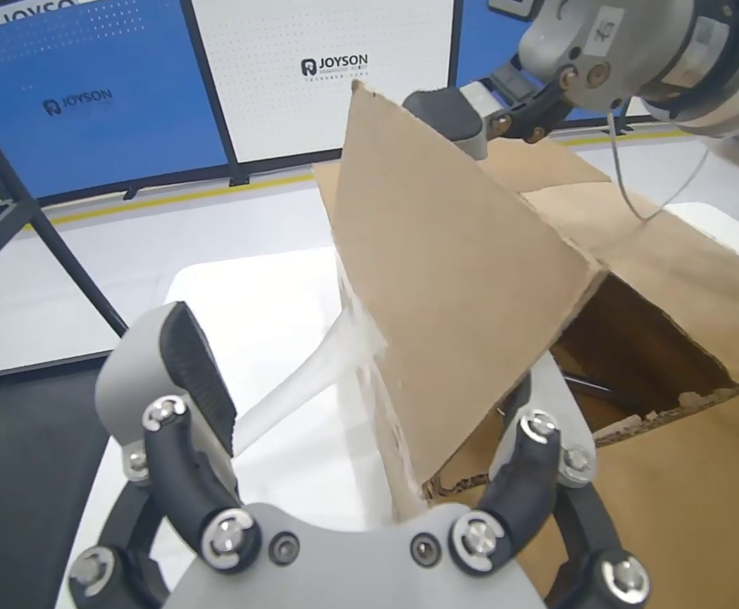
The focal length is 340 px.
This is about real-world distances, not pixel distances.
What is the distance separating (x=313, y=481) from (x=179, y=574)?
127mm

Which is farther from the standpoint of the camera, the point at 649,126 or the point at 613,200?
the point at 649,126

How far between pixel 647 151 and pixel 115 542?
3.303 metres

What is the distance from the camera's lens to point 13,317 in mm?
1364

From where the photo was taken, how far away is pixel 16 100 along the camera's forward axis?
1.716 meters

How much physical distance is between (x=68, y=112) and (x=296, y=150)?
1.363 metres

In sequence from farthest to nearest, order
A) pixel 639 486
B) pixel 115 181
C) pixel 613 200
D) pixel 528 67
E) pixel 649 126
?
pixel 649 126
pixel 115 181
pixel 613 200
pixel 528 67
pixel 639 486

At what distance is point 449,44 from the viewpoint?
2.051 m

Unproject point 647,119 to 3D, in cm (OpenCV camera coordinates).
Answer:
(225.5, -150.8, 269.2)

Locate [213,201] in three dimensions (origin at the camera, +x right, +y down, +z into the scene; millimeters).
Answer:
(-1005, -671, 2122)

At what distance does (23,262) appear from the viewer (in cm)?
168.9

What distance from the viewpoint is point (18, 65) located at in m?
1.617

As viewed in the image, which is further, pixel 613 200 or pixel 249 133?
pixel 249 133

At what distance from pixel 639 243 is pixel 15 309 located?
2.176 metres

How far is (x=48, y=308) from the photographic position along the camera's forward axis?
1405 mm

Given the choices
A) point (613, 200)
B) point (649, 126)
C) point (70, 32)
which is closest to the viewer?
point (613, 200)

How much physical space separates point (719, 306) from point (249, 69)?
7.807 feet

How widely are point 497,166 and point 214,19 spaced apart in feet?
7.103

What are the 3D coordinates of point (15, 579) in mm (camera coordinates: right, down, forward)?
(-497, 385, 390)

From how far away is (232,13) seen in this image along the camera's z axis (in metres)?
1.730

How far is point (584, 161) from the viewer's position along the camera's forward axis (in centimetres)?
38.8

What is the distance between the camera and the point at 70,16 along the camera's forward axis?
1.555 metres

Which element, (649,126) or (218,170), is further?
(649,126)
